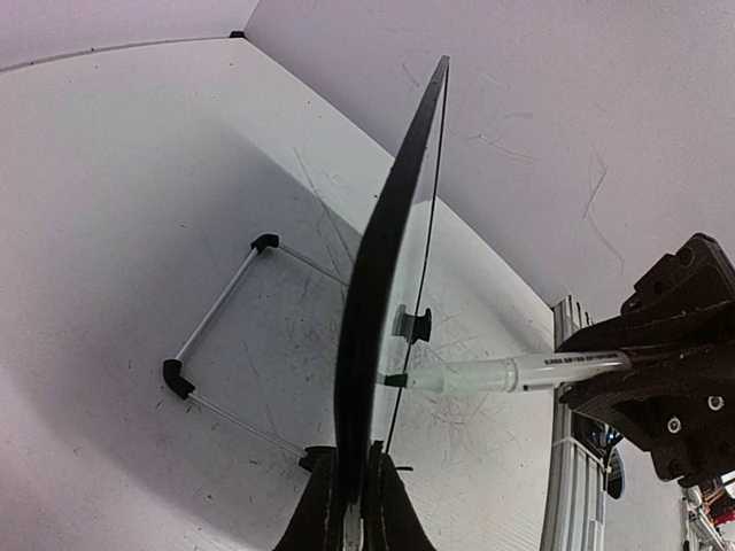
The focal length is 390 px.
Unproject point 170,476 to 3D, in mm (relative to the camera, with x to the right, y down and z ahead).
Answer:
(-102, 114, 176)

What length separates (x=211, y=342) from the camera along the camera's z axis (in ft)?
0.796

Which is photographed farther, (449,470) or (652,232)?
(652,232)

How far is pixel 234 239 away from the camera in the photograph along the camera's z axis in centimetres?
30.8

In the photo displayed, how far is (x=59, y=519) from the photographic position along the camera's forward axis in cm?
12.5

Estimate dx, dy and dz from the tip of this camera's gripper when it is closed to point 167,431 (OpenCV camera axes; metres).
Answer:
(-0.108, 0.040, 0.097)

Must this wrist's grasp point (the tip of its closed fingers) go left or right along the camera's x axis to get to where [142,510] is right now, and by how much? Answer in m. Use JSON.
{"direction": "left", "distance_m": 0.112}

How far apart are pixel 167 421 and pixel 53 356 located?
0.254 ft

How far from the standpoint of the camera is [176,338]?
22.9cm

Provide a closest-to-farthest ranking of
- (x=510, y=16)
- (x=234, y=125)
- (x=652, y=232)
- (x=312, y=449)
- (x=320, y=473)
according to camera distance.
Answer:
1. (x=320, y=473)
2. (x=312, y=449)
3. (x=234, y=125)
4. (x=510, y=16)
5. (x=652, y=232)

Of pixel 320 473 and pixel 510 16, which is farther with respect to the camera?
pixel 510 16

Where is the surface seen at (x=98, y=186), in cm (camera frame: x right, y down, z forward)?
(-20.2, -6.4, 25.4)

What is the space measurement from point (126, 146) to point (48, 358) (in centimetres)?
20.4

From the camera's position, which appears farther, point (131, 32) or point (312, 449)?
point (131, 32)

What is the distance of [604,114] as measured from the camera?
455 millimetres

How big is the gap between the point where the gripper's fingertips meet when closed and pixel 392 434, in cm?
20.1

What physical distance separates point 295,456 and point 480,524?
17.4 cm

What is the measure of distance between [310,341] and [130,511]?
176 millimetres

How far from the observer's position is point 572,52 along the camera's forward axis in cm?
43.4

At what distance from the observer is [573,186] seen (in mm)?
523

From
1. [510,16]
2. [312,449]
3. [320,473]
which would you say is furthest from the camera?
[510,16]

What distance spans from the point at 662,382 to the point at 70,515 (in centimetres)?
25.4

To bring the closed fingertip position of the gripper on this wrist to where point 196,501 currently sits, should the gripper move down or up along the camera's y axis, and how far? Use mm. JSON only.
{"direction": "down", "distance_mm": 75}

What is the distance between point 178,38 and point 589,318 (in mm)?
829

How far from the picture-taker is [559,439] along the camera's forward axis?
0.392 meters

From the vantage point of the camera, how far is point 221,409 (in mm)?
219

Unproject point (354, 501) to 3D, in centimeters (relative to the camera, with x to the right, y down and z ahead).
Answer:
(-0.1, 4.9, 7.3)
